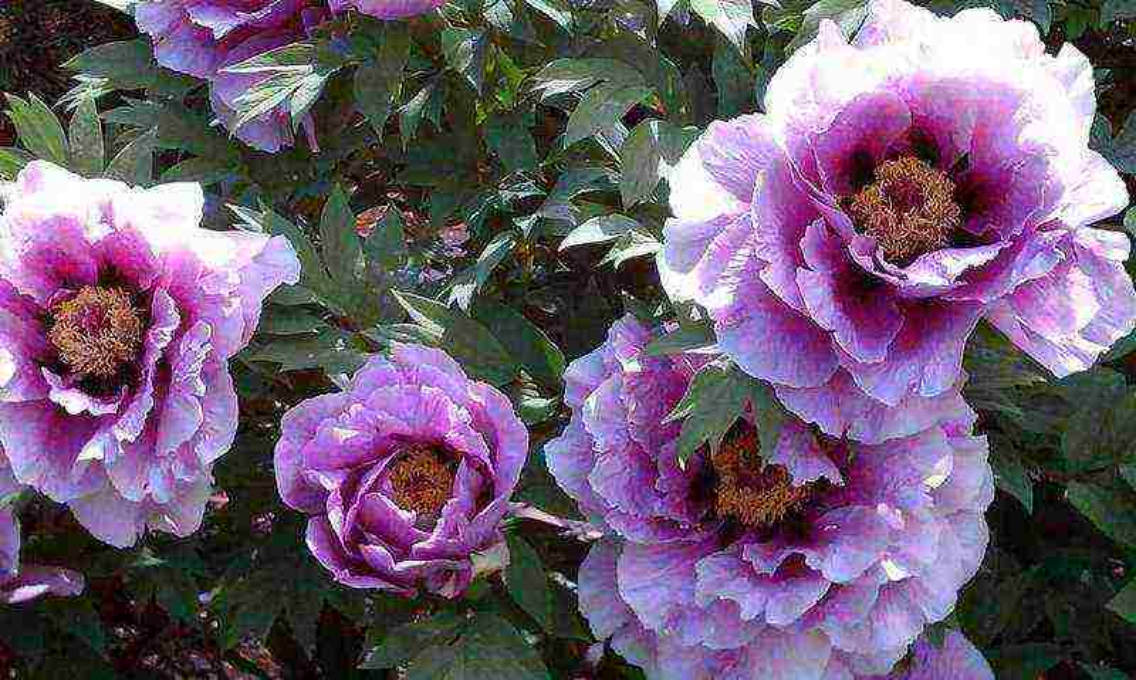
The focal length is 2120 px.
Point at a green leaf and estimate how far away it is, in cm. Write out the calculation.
Location: (462, 338)
Edge pixels: (392, 291), (513, 378)
Size in the image = sqrt((513 - 392)^2 + (378 - 291)^2) = 149 px
Real size ≈ 6.6 cm
Depth = focal length * real size / size in the image = 2120 * 6.6 / 149 = 93.9 cm
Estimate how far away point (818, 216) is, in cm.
81.2
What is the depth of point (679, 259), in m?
0.823
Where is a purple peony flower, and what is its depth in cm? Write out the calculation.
Location: (403, 473)
Edge pixels: (321, 561), (483, 385)
Size in the image = sqrt((483 - 321)^2 + (561 - 385)^2) = 239 px
Real size ≈ 9.9 cm
Depth = focal length * real size / size in the image = 2120 * 9.9 / 239 = 87.8 cm
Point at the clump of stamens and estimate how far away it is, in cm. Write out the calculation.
Location: (908, 209)
Edge pixels: (849, 210), (960, 209)
Size in the image = sqrt((960 - 849)^2 + (210 - 209)^2) = 111 px
Real size ≈ 4.3 cm
Depth = focal length * real size / size in the image = 2120 * 4.3 / 111 = 82.1 cm
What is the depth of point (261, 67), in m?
0.970
